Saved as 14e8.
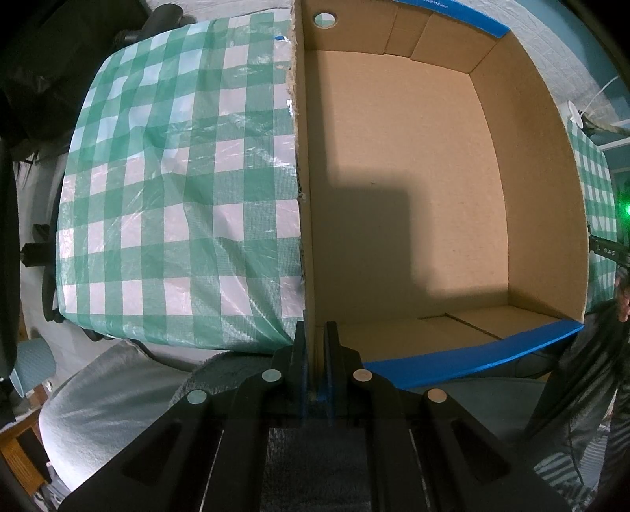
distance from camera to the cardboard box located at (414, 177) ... 202 mm
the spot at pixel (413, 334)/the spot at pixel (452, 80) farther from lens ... the spot at pixel (452, 80)
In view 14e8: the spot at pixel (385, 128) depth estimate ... 201 mm
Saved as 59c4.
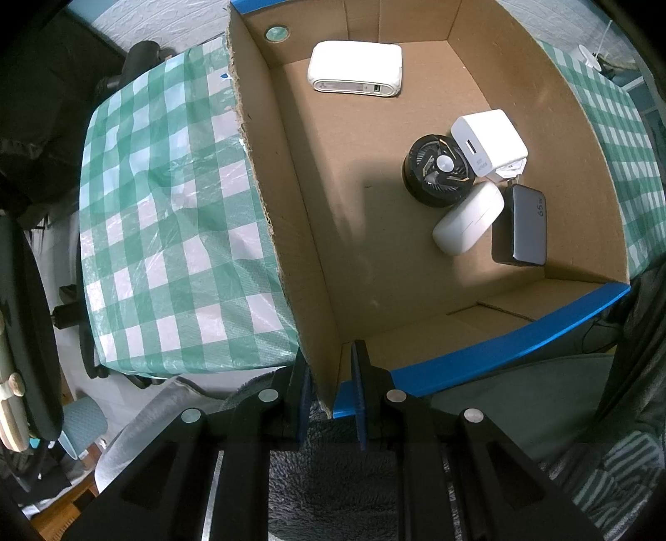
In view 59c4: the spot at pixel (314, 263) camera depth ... 184 mm
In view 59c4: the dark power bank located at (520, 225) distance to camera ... 161 mm
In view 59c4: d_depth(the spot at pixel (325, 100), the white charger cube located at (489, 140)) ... 59 mm
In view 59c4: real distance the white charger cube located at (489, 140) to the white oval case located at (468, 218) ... 68 mm
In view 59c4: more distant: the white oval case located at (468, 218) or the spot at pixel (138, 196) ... the spot at pixel (138, 196)
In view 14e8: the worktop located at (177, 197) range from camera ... 203 mm
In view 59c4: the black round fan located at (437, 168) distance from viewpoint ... 175 mm
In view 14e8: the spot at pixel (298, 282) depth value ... 209 mm
